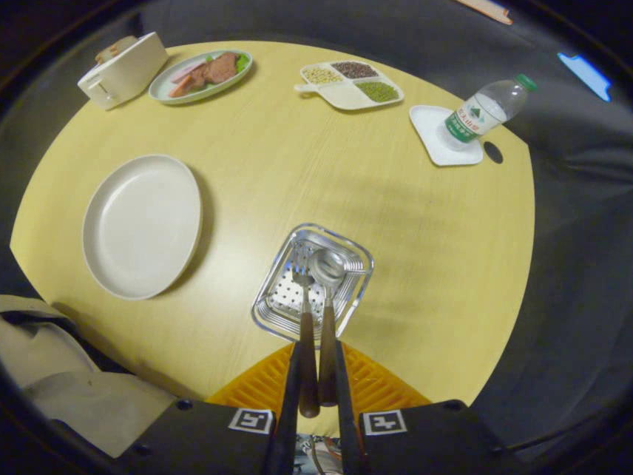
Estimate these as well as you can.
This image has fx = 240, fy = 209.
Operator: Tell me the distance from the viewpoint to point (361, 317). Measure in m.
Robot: 0.290 meters
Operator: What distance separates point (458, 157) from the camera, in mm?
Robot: 341 millimeters
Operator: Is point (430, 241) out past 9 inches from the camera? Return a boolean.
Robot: true
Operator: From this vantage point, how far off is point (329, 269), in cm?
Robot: 28.1 centimeters
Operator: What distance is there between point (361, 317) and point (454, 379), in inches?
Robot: 8.7 inches
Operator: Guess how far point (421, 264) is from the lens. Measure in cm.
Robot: 30.8 centimeters
